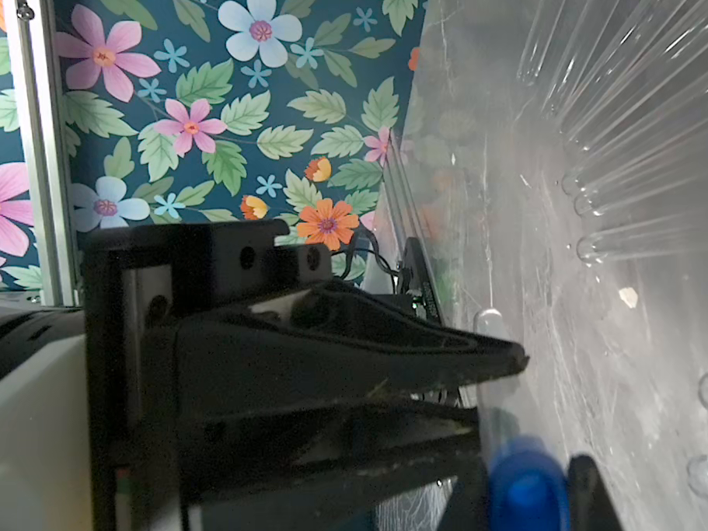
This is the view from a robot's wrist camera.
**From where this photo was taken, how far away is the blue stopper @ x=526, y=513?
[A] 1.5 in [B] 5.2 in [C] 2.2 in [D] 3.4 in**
D

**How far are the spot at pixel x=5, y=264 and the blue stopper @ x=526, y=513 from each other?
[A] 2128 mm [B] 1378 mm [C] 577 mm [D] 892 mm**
D

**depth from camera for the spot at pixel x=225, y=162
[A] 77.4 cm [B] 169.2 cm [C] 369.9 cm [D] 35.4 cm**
A

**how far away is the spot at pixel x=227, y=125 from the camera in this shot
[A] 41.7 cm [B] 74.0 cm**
B

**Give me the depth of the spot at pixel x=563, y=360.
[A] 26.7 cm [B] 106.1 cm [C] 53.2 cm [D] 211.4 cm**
A

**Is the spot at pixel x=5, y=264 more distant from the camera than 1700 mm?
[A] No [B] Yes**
A

